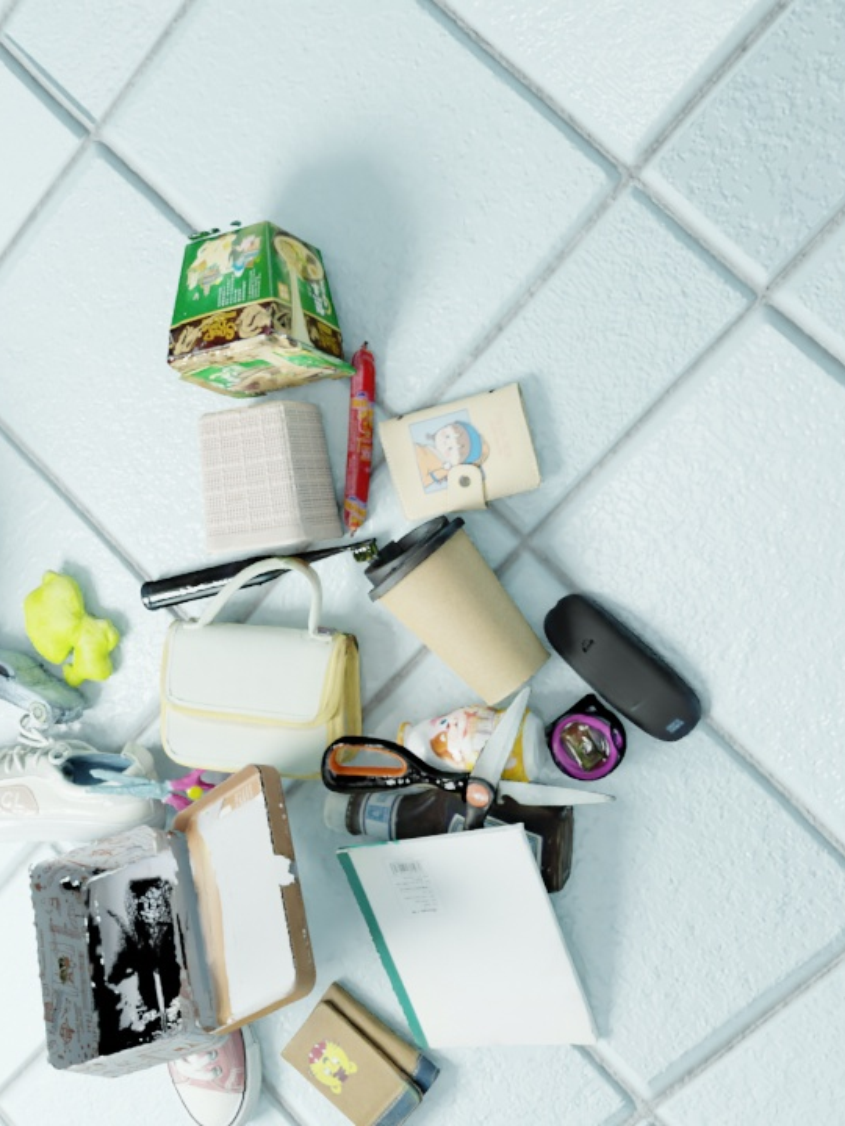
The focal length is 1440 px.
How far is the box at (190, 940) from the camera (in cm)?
112.4
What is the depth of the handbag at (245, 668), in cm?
116.1
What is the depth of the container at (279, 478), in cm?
113.2
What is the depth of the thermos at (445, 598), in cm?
108.5
